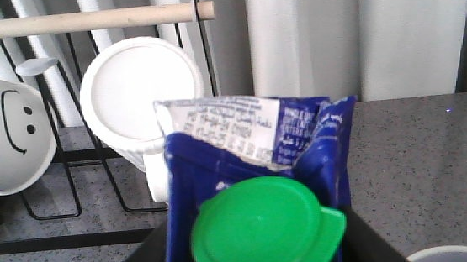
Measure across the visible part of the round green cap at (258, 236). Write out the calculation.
Real size ≈ 3.4 cm
Endpoints: (192, 254), (342, 214)
Size in the image = √((342 − 192)² + (254 − 214)²) = 155 px
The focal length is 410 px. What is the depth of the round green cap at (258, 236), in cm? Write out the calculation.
Depth = focal length × real size / size in the image = 410 × 3.4 / 155 = 9.0 cm
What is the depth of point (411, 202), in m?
0.367
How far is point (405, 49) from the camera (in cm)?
49.0
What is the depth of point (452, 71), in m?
0.487
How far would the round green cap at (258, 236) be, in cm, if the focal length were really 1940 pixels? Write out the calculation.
Depth = focal length × real size / size in the image = 1940 × 3.4 / 155 = 42.6 cm
